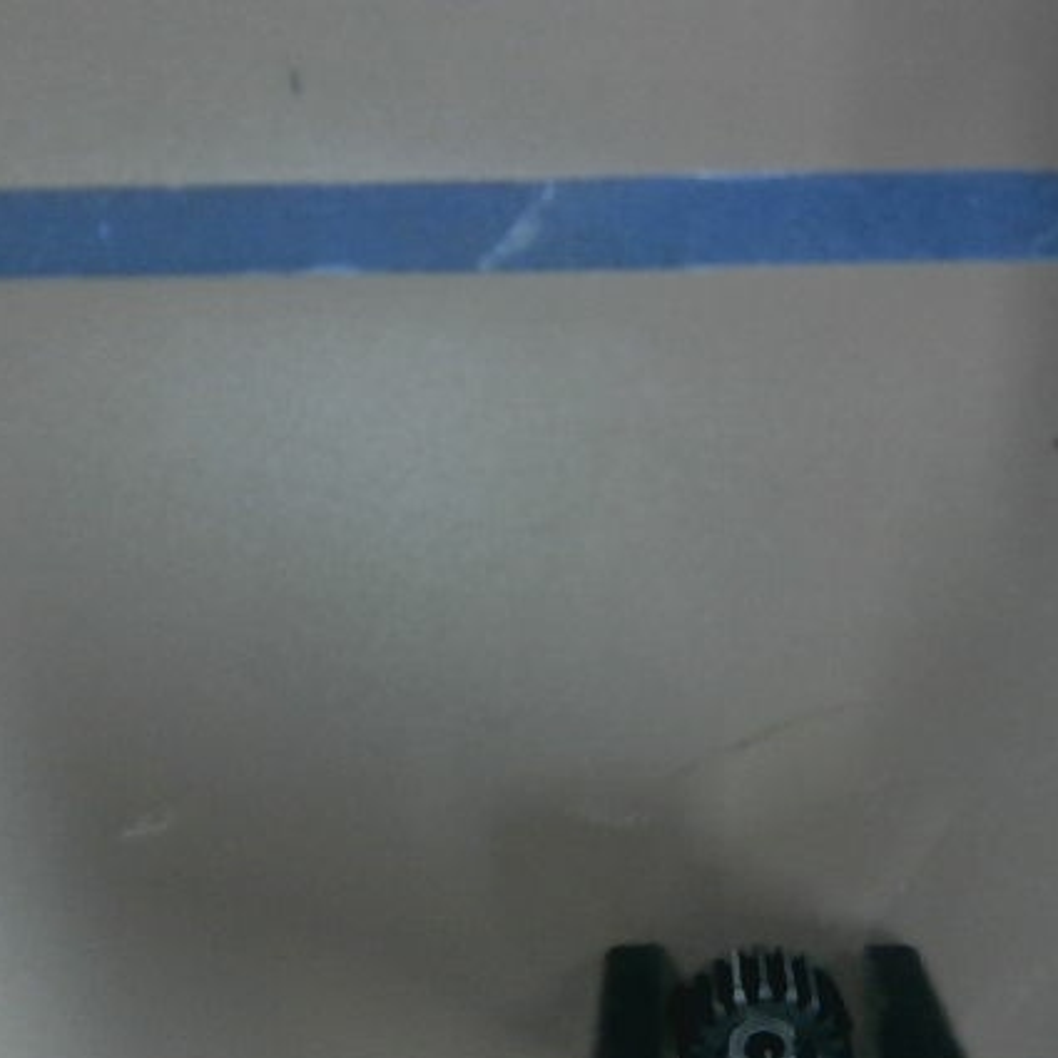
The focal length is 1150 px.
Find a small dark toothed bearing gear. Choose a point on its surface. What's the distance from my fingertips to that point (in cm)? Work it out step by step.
Where the fingertips would meet: at (760, 1016), depth ≈ 16.0 cm
Small dark toothed bearing gear: at (760, 1019), depth ≈ 14.6 cm
Ahead = object depth − fingertip depth = 14.6 − 16.0 = -1.4 cm
Right of the fingertips ≈ -0.1 cm
Down from the fingertips ≈ -0.5 cm
Distance = √(ahead² + right² + down²) = √((-1.4)² + (-0.1)² + (-0.5)²) = 1.5 cm
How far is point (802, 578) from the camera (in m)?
0.142
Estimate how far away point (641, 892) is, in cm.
15.2
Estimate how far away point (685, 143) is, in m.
0.130
